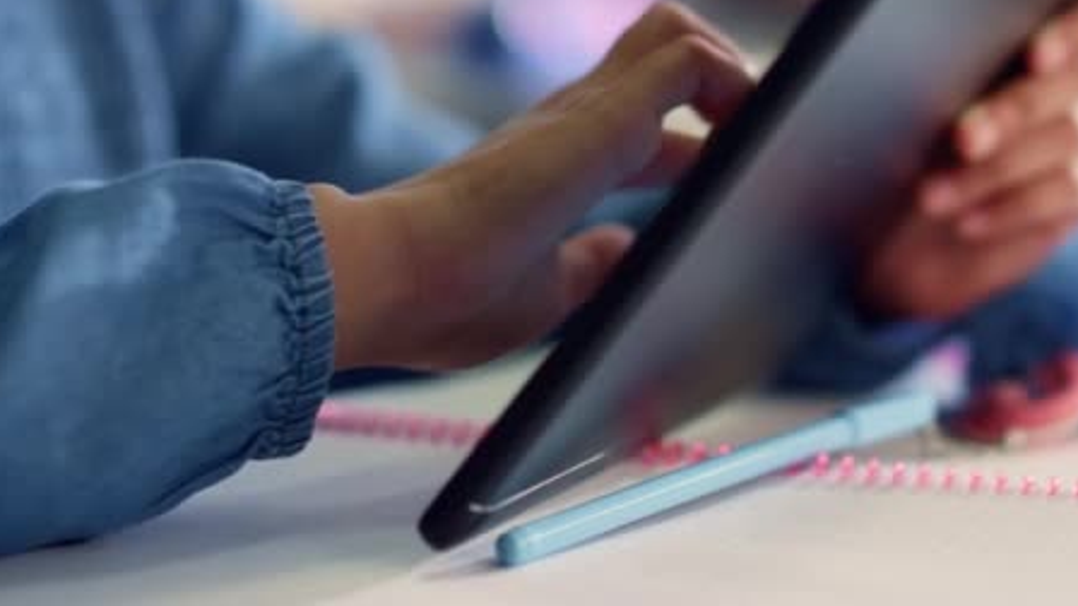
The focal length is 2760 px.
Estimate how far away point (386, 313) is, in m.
0.677
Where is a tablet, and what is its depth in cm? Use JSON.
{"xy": [795, 181], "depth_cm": 71.9}
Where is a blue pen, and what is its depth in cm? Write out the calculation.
Pixel: (715, 474)
Edges: (499, 551), (932, 397)
Apparent size = √((932 − 499)² + (551 − 397)²) = 460 px
Real size ≈ 12.0 cm
Depth = focal length × real size ÷ apparent size = 2760 × 12.0 ÷ 460 = 72.0 cm
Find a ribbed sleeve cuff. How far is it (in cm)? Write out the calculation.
Pixel: (301, 321)
Edges: (299, 450), (304, 186)
Apparent size = √((304 − 299)² + (450 − 186)²) = 264 px
Real size ≈ 6.4 cm
Depth = focal length × real size ÷ apparent size = 2760 × 6.4 ÷ 264 = 66.9 cm
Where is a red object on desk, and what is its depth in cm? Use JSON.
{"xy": [1038, 405], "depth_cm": 81.1}
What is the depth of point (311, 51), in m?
1.031
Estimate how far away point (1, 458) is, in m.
0.640
